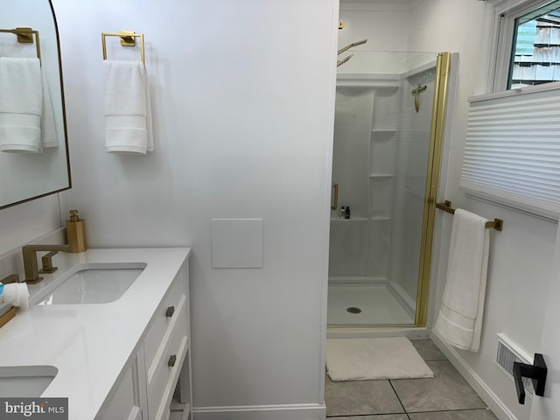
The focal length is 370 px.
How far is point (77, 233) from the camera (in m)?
1.618
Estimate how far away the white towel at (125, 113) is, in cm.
149.9
